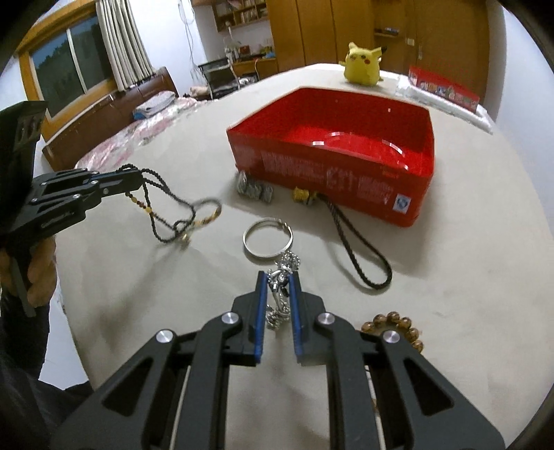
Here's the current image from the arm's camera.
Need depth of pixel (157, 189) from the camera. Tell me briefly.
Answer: Approximately 0.309 m.
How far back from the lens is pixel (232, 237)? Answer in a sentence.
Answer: Its depth is about 0.220 m.
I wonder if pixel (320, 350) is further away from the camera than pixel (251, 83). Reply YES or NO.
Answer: NO
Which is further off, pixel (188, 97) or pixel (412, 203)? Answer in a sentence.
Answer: Pixel (188, 97) is farther.
